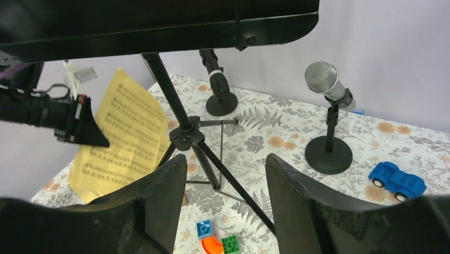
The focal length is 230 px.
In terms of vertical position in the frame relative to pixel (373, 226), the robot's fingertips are further up.
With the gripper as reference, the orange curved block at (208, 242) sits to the left.
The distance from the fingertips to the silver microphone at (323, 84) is 26.7 centimetres.
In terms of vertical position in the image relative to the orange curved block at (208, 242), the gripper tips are further up.
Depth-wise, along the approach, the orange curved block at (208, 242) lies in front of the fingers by 4.8 centimetres.
